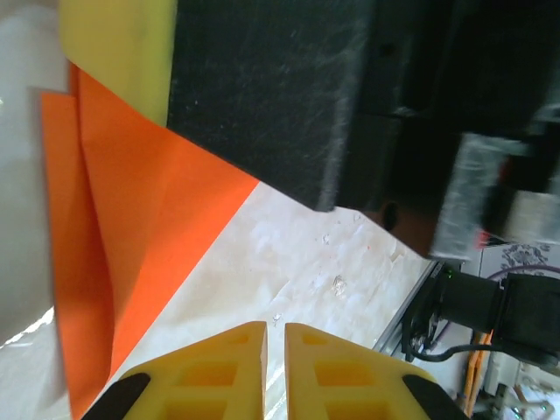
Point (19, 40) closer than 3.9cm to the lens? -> Nope.
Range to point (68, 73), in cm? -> 9cm.
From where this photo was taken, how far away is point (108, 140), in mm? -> 101mm.
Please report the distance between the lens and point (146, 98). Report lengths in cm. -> 5cm.
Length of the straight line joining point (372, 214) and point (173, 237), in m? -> 0.08m.
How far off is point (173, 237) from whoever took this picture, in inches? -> 5in.
